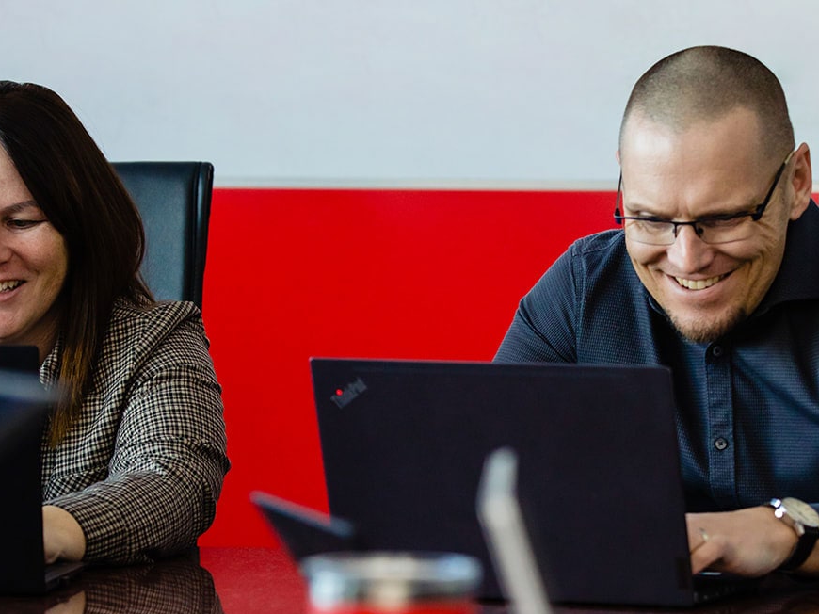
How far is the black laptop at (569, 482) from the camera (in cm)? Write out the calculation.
Opposite edges: (310, 362), (722, 593)
True size ≈ 40.4 cm
Size in the image = √((722 - 310)² + (593 - 362)²) = 472 px
Focal length ≈ 3580 px
Depth = focal length × true size / size in the image = 3580 × 40.4 / 472 = 306.4 cm
